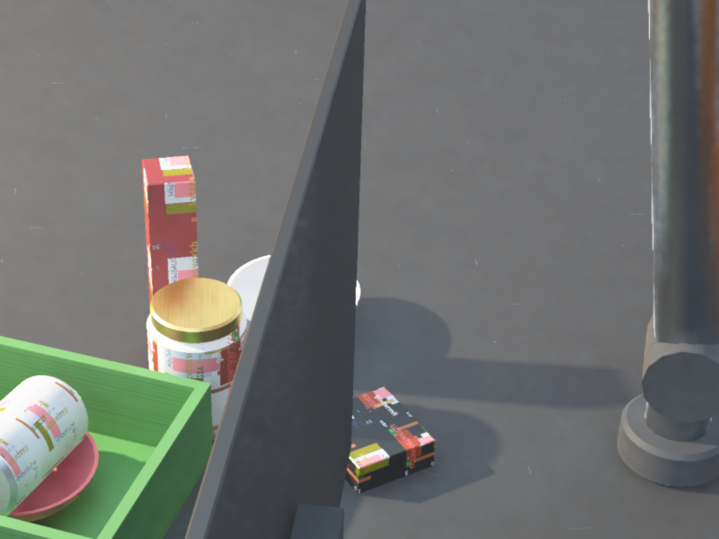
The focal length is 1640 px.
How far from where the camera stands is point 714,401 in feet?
4.18

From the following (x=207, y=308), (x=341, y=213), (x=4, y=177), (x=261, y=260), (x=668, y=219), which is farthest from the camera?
(x=4, y=177)

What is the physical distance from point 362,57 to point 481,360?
48.5cm

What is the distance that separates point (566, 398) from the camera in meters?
1.42

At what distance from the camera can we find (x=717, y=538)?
1.28 metres

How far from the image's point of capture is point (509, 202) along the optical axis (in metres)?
1.68

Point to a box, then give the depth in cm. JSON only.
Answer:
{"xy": [385, 442], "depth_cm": 131.8}

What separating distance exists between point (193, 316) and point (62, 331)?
0.726ft

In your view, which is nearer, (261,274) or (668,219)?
(668,219)

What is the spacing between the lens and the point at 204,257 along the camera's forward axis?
5.182ft

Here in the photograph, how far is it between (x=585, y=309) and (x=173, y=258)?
40.1cm

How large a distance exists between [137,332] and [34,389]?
0.22m

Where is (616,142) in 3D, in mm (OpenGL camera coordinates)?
(279, 138, -1786)

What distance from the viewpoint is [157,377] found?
51.31 inches

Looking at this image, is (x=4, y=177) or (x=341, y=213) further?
(x=4, y=177)

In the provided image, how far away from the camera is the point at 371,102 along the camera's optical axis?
1845mm

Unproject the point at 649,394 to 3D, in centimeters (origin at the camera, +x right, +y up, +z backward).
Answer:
(22.7, -9.8, -128.5)

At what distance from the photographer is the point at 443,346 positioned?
1.47 m
